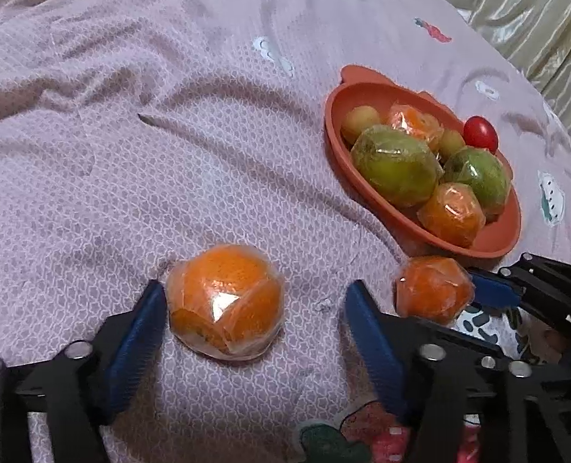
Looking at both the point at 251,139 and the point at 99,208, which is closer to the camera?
the point at 99,208

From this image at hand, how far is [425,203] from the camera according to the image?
6.70 inches

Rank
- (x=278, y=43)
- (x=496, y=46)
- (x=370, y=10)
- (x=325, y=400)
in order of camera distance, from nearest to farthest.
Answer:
1. (x=325, y=400)
2. (x=278, y=43)
3. (x=370, y=10)
4. (x=496, y=46)

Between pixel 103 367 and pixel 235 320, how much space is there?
0.135ft

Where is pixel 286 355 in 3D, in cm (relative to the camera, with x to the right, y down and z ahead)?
(0.1, 4.8, 12.1)

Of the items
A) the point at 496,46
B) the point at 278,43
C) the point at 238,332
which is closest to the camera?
the point at 238,332

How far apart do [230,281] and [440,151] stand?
0.611ft

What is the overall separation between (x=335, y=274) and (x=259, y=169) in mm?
62

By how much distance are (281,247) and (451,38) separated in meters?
0.435

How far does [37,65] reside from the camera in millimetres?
132

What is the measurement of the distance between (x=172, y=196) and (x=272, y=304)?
6.9 cm

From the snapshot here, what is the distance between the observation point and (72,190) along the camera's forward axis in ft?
0.400

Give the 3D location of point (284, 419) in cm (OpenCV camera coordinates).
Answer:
(0.1, 7.2, 10.9)

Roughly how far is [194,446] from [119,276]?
0.229ft

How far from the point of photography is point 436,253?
0.161m

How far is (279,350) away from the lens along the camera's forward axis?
121mm

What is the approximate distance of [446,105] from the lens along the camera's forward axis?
9.93 inches

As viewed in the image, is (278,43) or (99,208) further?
(278,43)

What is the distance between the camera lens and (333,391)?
0.392 ft

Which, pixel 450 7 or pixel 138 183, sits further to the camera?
pixel 450 7

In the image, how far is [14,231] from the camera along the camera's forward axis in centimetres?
10.2

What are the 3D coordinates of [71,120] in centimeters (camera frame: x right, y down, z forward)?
(-11.2, -5.8, 13.8)

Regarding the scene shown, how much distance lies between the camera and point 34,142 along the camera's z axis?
0.408 ft
